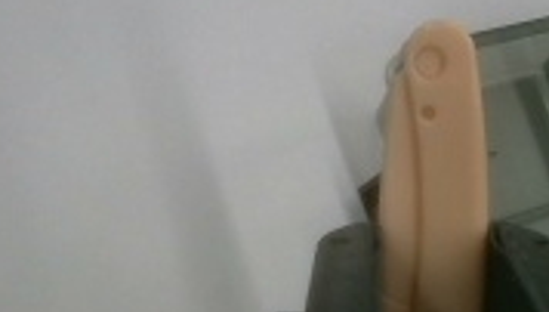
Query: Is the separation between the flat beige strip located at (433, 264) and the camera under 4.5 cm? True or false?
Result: False
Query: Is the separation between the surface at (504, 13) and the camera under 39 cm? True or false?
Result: True
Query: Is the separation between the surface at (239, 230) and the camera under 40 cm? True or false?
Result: True
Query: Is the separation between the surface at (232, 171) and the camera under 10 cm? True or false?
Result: False
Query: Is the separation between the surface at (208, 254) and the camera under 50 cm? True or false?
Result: True
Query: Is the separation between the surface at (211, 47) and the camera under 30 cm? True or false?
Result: True
